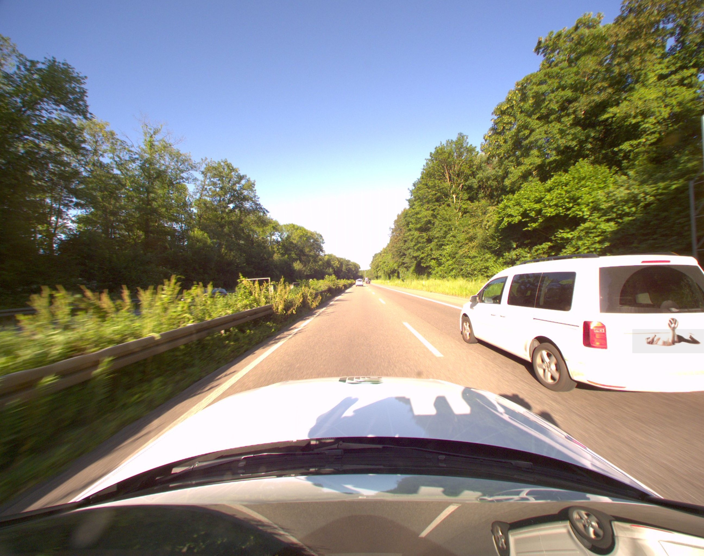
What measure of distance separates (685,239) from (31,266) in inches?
1315

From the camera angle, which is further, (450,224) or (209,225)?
(209,225)

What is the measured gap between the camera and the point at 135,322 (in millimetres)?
4700

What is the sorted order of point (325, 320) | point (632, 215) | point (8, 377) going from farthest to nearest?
point (632, 215) → point (325, 320) → point (8, 377)

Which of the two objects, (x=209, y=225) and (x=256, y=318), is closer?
(x=256, y=318)

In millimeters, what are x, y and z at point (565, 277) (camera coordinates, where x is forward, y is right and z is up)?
(3474, 2754, -16)

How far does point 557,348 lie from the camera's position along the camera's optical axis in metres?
3.41

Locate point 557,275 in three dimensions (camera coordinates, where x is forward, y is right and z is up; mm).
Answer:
(3553, 2707, 17)

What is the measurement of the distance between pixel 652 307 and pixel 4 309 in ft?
78.6

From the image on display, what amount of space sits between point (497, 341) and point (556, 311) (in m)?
1.69

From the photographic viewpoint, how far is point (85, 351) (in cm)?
314

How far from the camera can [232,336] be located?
22.1 ft

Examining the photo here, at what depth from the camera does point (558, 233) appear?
56.8ft

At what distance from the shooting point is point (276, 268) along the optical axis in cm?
6081

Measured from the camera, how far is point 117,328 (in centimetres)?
487

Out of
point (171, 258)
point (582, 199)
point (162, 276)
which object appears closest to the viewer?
point (582, 199)

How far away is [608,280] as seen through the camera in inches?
112

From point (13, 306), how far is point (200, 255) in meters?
17.3

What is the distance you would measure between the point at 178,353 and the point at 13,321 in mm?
16378

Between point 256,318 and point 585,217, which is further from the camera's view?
point 585,217

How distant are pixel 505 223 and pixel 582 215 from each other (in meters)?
4.10

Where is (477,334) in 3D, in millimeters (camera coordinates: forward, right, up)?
(5805, 2645, -1258)

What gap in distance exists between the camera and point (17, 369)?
95.6 inches
